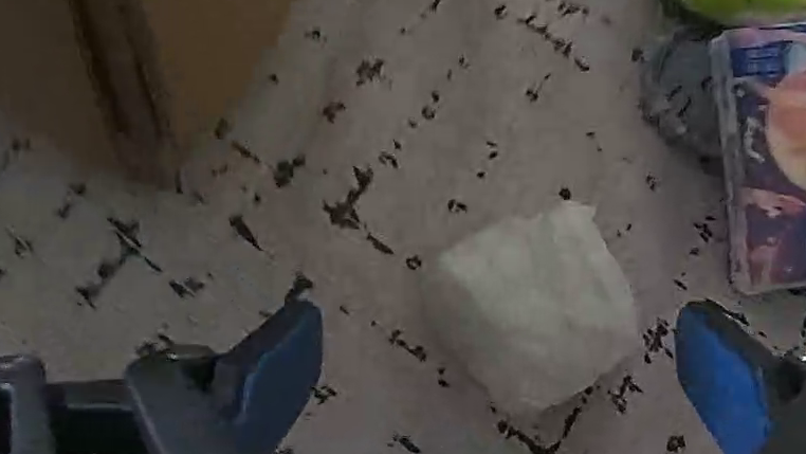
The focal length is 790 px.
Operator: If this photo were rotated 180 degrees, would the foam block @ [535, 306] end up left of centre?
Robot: yes
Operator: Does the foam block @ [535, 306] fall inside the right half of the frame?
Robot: yes
